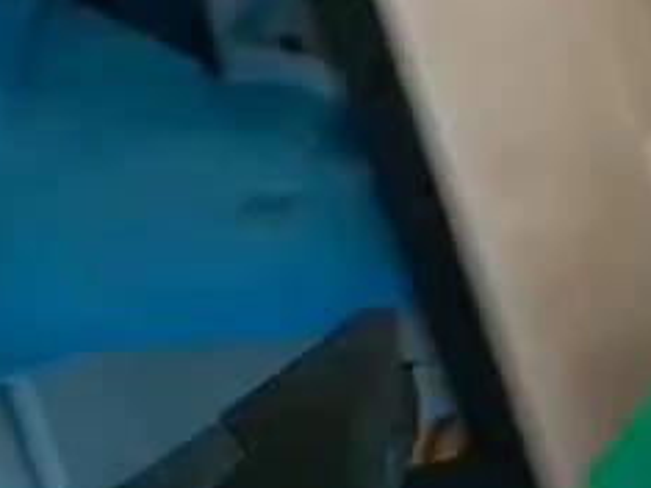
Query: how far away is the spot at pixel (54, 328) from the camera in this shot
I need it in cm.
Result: 69.4cm
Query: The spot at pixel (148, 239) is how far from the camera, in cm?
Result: 64.4cm
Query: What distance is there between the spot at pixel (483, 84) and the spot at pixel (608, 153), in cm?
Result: 3.5cm
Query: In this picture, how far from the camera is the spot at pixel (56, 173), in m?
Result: 0.651m
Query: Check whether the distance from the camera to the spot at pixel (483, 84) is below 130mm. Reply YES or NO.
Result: NO
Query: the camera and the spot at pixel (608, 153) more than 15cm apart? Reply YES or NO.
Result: YES
